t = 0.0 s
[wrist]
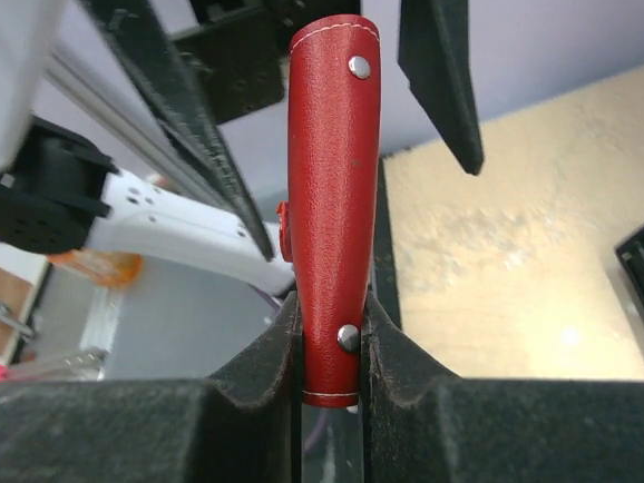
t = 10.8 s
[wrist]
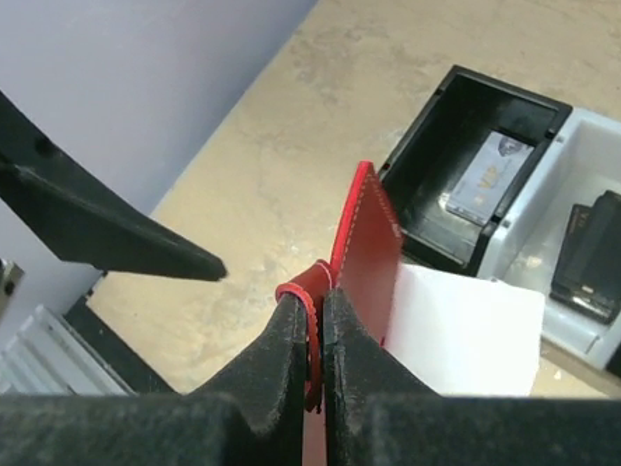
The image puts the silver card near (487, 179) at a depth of 54 cm.
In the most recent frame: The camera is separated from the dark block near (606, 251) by 47 cm.
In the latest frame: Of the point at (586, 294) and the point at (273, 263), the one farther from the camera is the point at (273, 263).
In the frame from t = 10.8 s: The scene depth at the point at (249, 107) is 71 cm.
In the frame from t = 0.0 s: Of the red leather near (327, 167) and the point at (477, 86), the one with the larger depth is the point at (477, 86).
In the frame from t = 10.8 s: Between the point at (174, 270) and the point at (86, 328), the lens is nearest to the point at (174, 270).
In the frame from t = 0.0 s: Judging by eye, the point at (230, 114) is 21 cm from the camera.
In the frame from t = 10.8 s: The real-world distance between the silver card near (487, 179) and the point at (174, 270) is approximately 40 cm.
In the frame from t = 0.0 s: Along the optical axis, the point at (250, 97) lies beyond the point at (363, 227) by 9 cm.
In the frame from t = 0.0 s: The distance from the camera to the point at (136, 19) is 14 cm.
